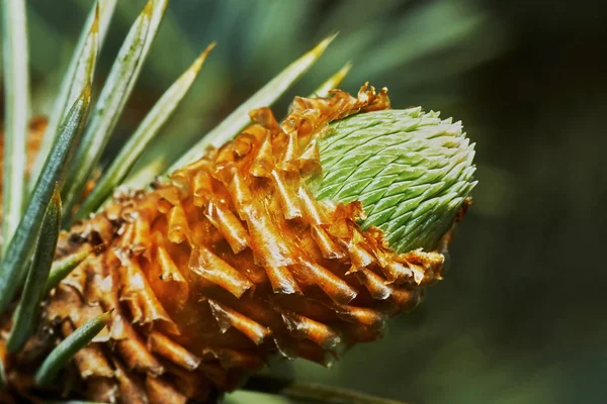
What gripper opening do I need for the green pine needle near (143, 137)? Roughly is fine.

about 1 millimeter

